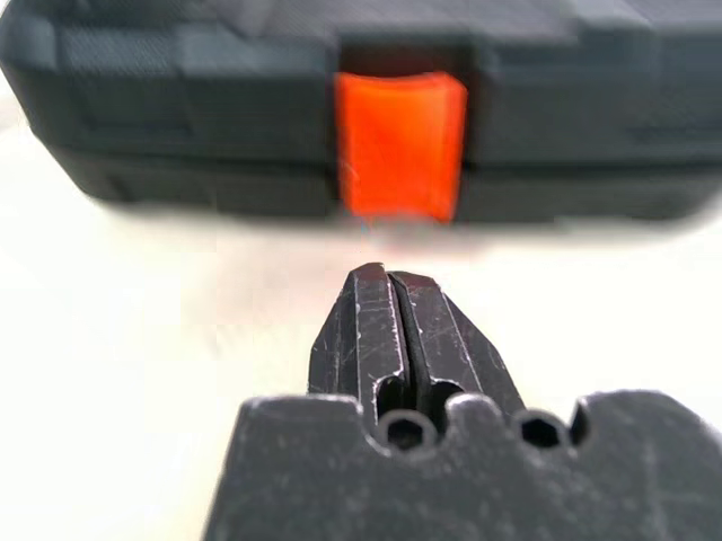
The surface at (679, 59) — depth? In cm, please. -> about 10.7 centimetres
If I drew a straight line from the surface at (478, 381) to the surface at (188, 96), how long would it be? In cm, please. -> about 10.0 centimetres
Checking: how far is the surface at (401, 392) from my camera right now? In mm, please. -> about 63 millimetres
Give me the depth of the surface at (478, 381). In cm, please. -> about 6.4 centimetres
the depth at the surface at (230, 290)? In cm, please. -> about 13.3 centimetres
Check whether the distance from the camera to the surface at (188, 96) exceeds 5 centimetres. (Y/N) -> Y
